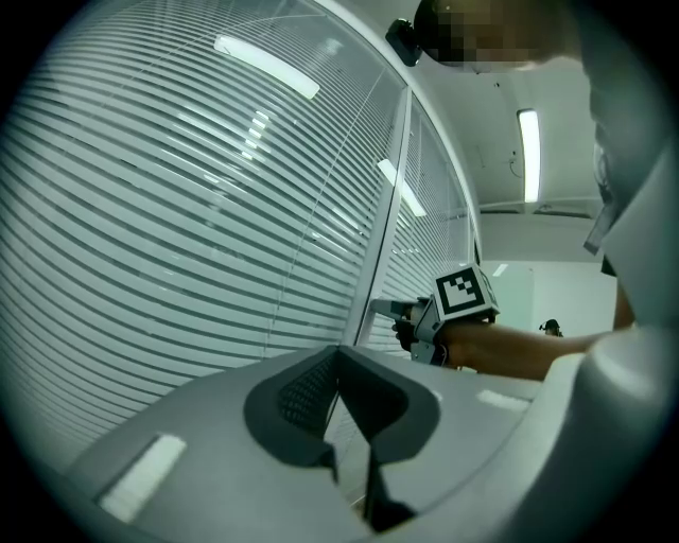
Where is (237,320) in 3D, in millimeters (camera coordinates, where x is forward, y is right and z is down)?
(191, -139, 70)

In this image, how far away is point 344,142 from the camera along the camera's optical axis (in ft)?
0.998

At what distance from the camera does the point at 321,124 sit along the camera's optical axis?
0.267m

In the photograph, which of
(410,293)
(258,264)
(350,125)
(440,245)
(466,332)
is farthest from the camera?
(440,245)

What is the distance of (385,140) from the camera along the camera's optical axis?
399 mm

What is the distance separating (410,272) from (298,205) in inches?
15.02

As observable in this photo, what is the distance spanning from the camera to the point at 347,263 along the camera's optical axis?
1.047 ft

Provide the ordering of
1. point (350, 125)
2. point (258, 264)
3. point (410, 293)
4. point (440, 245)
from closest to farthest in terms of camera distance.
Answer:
point (258, 264)
point (350, 125)
point (410, 293)
point (440, 245)

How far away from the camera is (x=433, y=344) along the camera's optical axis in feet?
0.594

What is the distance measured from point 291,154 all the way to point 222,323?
0.933ft

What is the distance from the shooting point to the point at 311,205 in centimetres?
26.4

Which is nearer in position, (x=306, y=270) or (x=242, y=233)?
(x=242, y=233)

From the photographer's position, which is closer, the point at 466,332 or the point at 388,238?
the point at 466,332

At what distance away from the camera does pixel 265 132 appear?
20.1cm

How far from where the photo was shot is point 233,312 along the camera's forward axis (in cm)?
18.8

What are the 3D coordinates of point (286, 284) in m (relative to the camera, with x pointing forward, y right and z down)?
(0.240, -0.082, 0.024)

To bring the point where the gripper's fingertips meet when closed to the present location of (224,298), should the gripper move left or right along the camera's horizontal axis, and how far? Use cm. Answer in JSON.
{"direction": "left", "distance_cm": 15.8}

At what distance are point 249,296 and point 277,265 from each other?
0.195 feet

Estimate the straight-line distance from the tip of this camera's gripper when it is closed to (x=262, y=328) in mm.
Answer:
162

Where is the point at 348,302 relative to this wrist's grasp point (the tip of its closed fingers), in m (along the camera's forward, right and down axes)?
(0.211, 0.010, 0.015)

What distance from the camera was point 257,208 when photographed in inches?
8.14

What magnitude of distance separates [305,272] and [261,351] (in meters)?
0.141

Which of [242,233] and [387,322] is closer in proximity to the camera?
[242,233]

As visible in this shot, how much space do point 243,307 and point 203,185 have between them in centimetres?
17.3

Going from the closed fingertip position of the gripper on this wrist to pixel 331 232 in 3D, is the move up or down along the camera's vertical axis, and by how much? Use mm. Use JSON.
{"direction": "up", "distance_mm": 121}

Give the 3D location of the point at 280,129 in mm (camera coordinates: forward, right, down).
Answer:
(216, -102, -241)

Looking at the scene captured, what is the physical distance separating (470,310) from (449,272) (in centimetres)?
5.8
